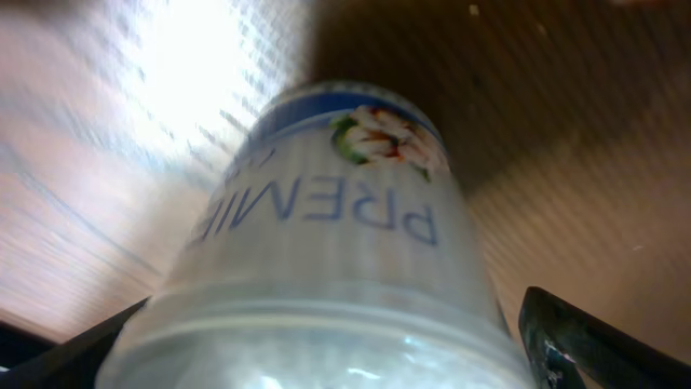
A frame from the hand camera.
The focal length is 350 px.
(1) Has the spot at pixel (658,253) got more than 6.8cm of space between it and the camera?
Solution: yes
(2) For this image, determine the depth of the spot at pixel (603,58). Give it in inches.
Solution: ~4in
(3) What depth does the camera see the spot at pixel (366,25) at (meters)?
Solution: ~0.10m
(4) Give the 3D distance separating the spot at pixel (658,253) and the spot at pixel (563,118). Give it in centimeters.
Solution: ~8cm
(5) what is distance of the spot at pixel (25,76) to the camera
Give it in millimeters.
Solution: ~112mm
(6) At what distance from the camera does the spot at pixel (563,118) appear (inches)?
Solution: ~4in
